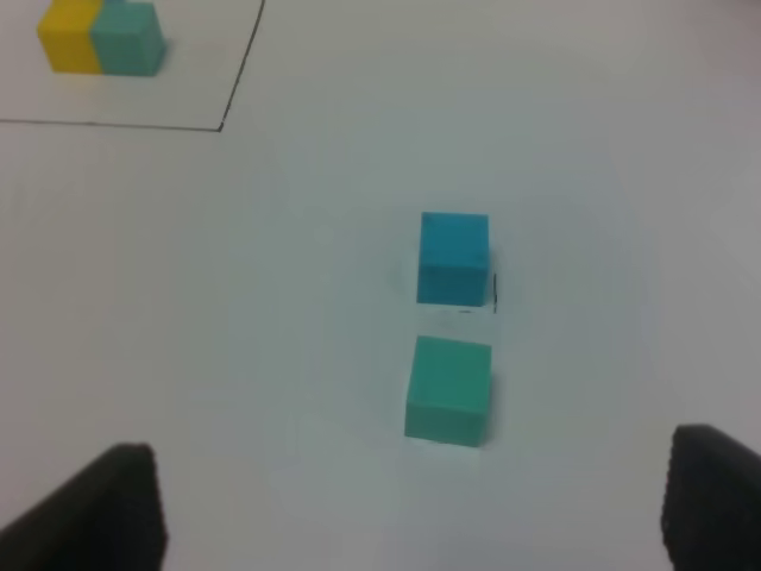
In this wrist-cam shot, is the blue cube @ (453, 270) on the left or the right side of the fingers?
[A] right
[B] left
A
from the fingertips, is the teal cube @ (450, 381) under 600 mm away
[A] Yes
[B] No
A
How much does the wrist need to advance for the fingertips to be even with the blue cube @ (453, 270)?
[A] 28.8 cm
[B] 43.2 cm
A
